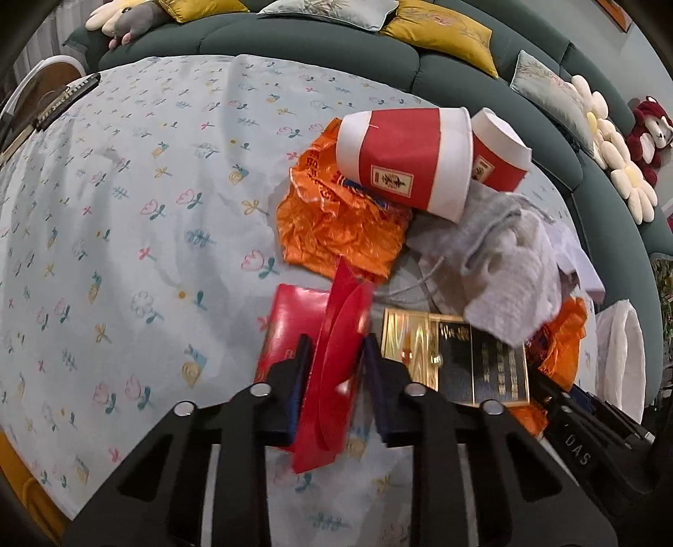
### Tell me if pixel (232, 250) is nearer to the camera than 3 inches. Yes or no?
no

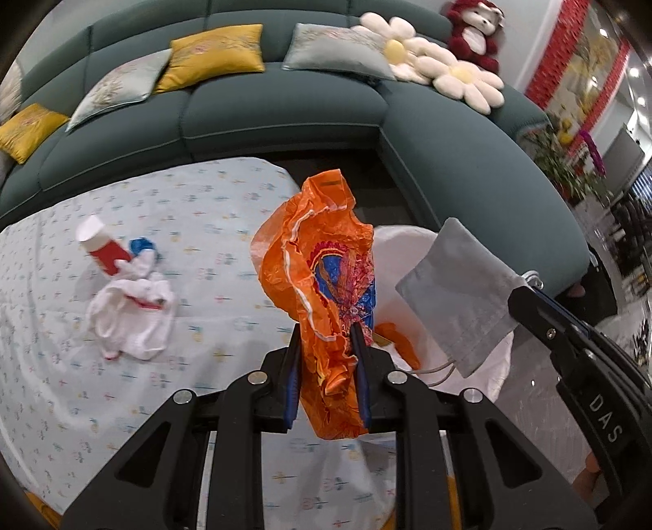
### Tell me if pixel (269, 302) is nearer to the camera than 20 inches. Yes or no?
yes

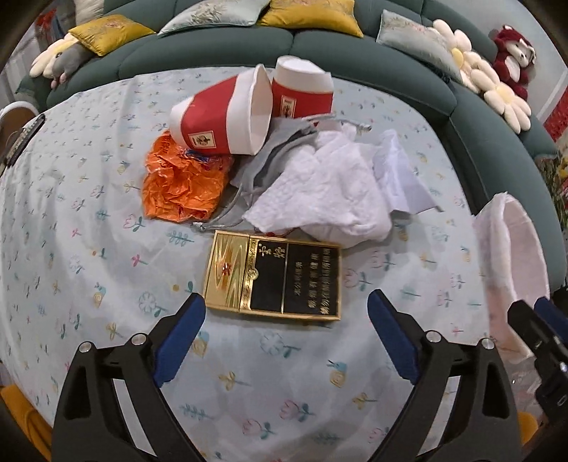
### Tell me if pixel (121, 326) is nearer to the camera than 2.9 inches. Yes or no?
no

